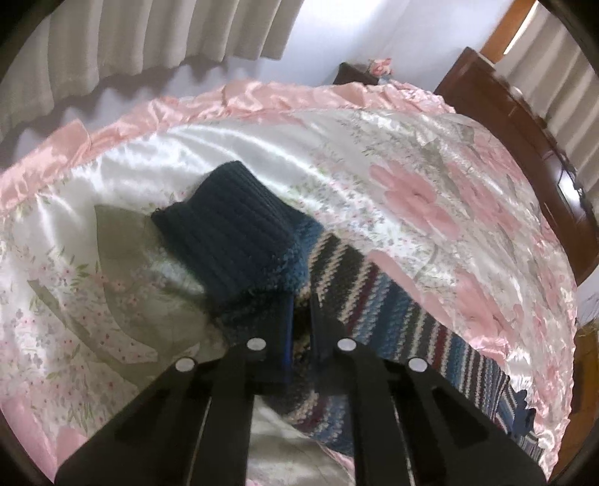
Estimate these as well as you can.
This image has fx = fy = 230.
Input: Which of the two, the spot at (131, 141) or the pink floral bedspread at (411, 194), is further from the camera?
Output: Looking at the spot at (131, 141) and the pink floral bedspread at (411, 194), the one further back is the pink floral bedspread at (411, 194).
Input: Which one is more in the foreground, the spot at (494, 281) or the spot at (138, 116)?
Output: Comparing the spot at (494, 281) and the spot at (138, 116), the smaller distance from the camera belongs to the spot at (138, 116).
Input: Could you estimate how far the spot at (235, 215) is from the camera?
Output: Seen from the camera, the spot at (235, 215) lies at a depth of 0.130 metres.
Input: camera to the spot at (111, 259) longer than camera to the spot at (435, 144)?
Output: no
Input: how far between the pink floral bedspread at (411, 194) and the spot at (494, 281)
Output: The spot at (494, 281) lies at a distance from the pink floral bedspread at (411, 194) of about 0.238 metres.
